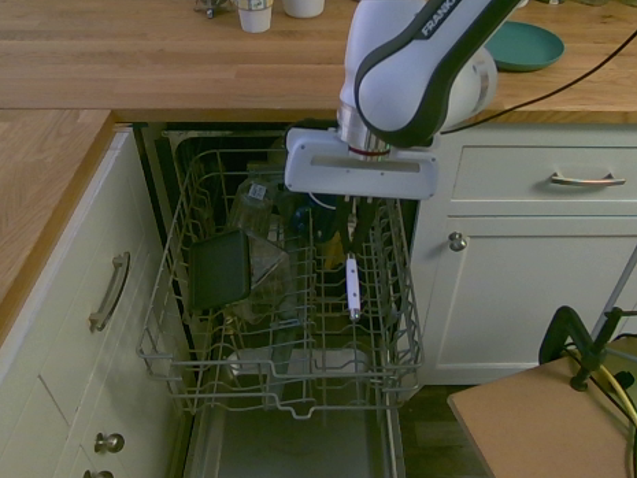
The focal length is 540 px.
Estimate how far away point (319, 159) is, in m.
0.69
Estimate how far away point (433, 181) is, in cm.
70.3
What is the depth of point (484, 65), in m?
0.58
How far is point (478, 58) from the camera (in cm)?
57.7
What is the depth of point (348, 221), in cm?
73.5
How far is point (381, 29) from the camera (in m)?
0.60
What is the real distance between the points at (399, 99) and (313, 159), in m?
0.21
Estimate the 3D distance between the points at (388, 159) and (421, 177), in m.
0.05
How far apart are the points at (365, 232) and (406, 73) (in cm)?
30.1
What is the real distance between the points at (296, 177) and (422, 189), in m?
0.17
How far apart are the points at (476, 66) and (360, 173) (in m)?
0.20
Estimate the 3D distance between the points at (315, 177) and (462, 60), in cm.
27.4
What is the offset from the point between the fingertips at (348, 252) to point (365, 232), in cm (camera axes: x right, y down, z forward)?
2.1, -3.2, -2.7
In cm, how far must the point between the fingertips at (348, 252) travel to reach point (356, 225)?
5.0
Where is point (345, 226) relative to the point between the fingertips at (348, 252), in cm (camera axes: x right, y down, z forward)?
-0.6, -4.0, -3.2
